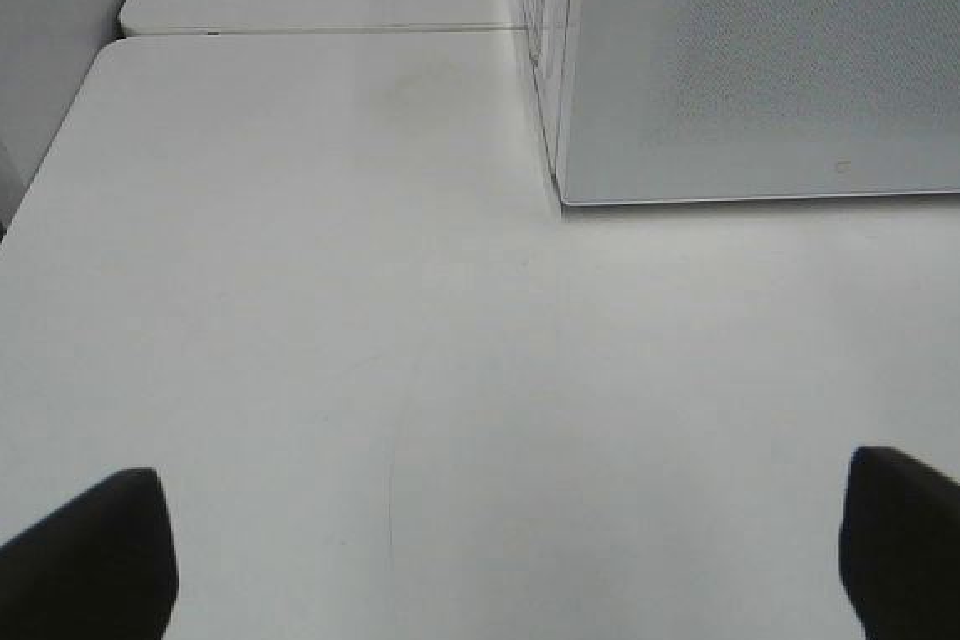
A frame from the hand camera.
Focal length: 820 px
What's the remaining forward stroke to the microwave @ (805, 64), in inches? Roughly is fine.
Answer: Something like 15 inches.
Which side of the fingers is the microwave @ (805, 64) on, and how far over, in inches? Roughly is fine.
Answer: For the microwave @ (805, 64): 7 inches right.
